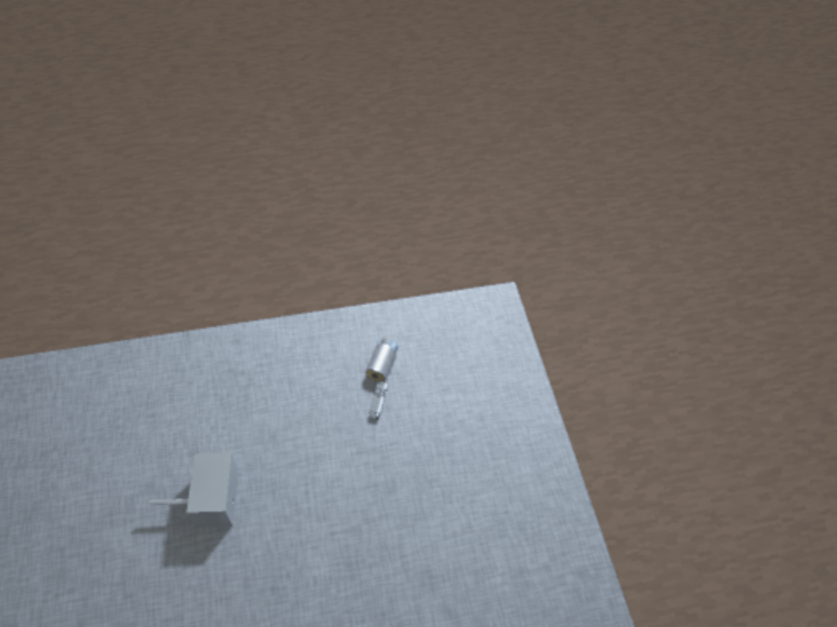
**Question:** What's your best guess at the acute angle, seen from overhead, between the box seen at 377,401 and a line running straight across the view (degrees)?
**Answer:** 78

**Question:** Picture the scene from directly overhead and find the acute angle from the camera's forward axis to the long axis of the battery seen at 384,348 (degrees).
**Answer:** 17

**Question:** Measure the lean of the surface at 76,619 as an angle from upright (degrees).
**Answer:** 90

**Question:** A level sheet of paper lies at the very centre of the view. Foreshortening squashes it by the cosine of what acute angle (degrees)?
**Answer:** 37

